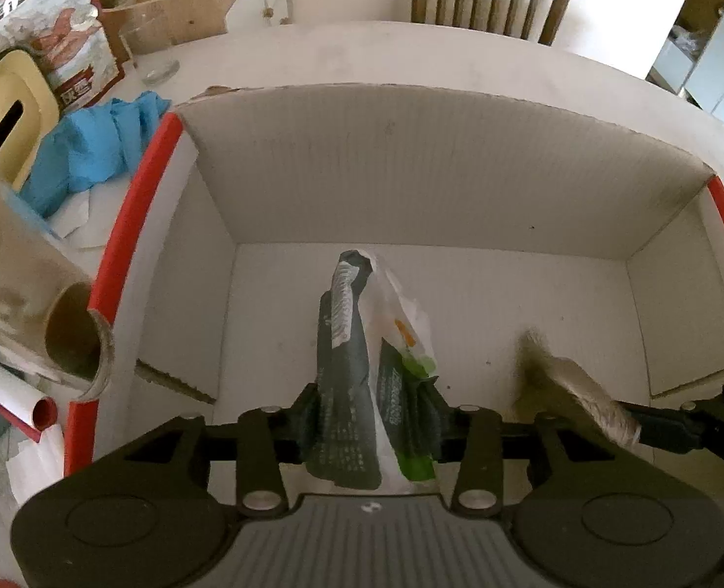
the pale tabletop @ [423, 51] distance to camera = 0.317 metres
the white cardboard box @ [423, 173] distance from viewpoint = 0.163 metres
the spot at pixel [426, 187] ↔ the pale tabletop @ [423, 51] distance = 0.250 metres
